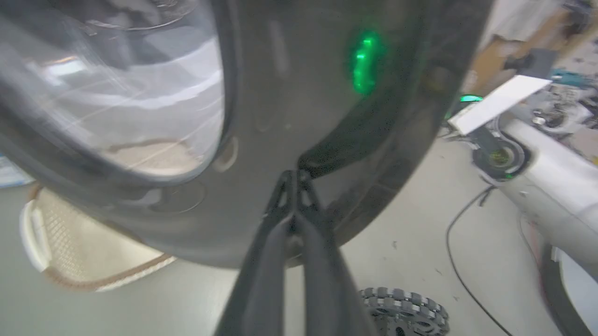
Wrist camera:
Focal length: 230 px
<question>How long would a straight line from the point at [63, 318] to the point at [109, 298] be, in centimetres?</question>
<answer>7.1 cm</answer>
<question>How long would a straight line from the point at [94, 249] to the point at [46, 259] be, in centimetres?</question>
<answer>10.2 cm</answer>
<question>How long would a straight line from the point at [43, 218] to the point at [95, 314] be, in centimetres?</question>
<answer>19.5 cm</answer>
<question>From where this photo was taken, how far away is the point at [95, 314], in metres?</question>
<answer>0.393 m</answer>
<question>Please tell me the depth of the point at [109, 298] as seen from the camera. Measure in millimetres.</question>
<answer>415 mm</answer>
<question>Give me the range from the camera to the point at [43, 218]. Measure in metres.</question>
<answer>0.377 m</answer>
